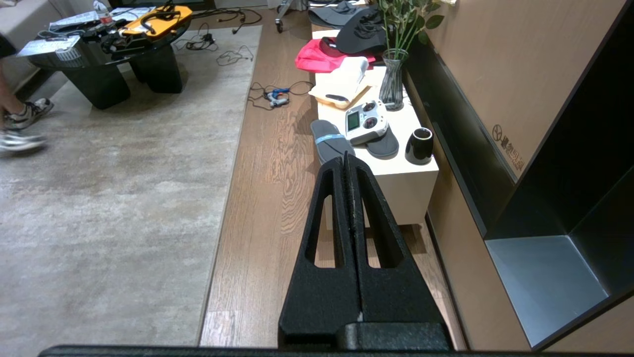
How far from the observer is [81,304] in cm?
120.6

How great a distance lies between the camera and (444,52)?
3.544 feet

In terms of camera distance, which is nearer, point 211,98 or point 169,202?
point 169,202

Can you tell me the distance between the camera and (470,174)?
3.190ft

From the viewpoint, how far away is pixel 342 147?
3.492ft

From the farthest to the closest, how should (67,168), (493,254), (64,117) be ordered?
(64,117)
(67,168)
(493,254)

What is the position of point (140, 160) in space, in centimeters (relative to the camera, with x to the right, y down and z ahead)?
(-95.4, -8.1, 174.6)

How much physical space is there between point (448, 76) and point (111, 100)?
2.11m

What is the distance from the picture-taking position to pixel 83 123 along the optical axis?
2.03m

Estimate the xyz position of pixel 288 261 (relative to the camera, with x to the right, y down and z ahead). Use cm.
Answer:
(-10.2, 34.4, 127.2)

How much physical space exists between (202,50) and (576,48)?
2623mm

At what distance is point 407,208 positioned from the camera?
1179 millimetres

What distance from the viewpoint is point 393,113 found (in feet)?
4.12

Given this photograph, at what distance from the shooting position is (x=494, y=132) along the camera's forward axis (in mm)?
827

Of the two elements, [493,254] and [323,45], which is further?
[323,45]

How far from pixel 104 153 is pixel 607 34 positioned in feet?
6.99

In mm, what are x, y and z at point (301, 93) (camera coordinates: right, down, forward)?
(-82, -542, 2107)

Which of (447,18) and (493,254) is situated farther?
(447,18)

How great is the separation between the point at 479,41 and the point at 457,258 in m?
0.68

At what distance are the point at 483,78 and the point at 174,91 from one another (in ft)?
6.55

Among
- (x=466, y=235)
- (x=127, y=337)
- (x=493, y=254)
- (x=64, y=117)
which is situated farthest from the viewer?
(x=64, y=117)

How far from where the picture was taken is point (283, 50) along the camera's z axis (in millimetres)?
2542

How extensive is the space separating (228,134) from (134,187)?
566 mm
